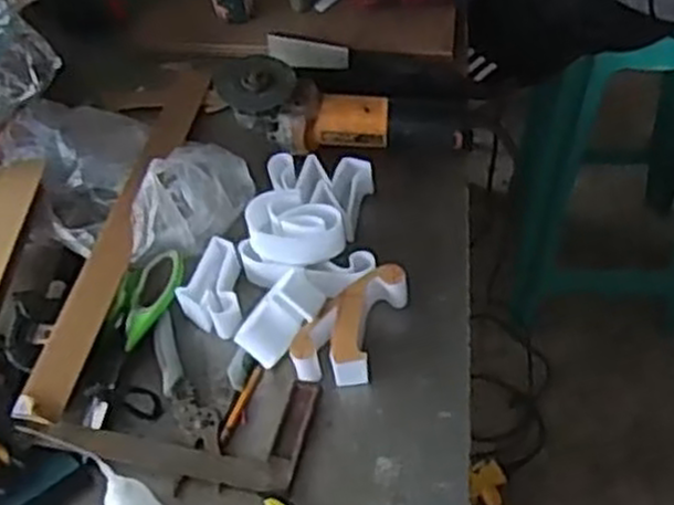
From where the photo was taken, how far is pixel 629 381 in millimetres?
1567

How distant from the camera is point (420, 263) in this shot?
867mm

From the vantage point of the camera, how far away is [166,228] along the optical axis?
34.44 inches

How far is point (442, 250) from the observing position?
2.867ft

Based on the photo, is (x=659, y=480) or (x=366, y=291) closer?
(x=366, y=291)

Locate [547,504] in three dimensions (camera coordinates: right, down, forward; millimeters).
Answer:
(375, 447, 1424)

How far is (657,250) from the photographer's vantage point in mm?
1902

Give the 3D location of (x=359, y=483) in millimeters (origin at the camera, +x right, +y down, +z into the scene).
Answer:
(22, 203, 725)

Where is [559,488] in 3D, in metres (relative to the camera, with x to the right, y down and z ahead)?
(0.404, 0.428, 1.452)

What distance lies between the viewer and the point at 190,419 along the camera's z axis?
776 millimetres

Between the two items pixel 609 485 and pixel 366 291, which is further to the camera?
pixel 609 485

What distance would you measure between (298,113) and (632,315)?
95.1cm

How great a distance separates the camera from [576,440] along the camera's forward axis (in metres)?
1.524

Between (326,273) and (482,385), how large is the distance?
898 mm

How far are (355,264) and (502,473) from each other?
2.563ft

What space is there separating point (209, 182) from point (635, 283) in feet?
3.340

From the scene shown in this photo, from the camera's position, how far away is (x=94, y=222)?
0.923 metres

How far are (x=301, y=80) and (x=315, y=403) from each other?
1.239 ft

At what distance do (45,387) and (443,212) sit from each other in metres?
0.437

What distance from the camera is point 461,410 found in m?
0.759
